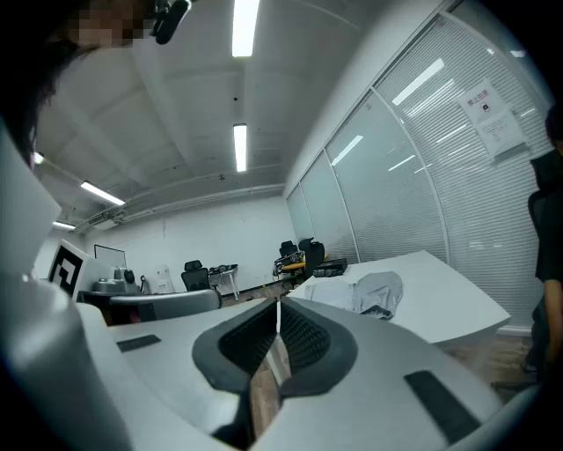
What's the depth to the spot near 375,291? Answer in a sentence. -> Its depth is about 0.5 metres.
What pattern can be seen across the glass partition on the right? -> It has fine, closely spaced horizontal lines, like blinds.
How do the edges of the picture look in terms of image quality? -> The corners are dark and the view is bent, as with a fisheye lens.
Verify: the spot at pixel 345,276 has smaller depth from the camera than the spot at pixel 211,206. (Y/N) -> Y
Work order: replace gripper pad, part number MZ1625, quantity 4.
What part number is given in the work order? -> The part number is MZ1625.
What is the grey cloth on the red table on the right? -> The table is white, not red; the cloth looks like a crumpled piece of fabric.
